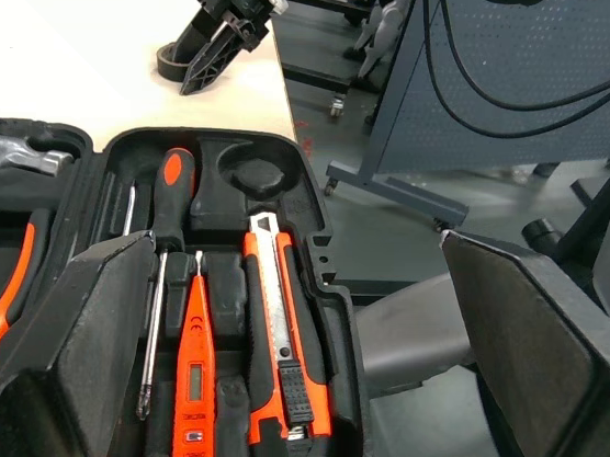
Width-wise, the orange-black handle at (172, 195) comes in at 0.023m.
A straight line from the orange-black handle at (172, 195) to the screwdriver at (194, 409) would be 0.133m long.
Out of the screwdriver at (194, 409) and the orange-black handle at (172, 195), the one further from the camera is the orange-black handle.
